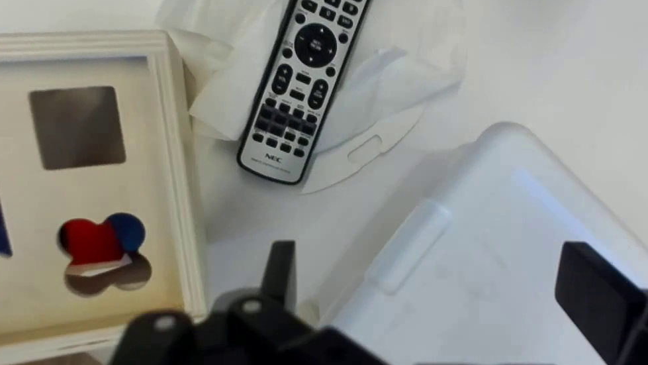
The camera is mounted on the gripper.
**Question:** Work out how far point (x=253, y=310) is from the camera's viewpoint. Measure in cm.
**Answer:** 11.2

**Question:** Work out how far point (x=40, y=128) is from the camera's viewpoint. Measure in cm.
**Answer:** 21.5

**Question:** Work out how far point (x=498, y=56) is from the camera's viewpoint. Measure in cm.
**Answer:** 40.1

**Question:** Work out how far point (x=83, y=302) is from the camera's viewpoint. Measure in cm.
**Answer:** 23.0

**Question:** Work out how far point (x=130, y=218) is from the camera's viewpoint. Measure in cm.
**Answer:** 23.0

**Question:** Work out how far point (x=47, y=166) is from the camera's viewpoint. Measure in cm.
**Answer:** 21.9

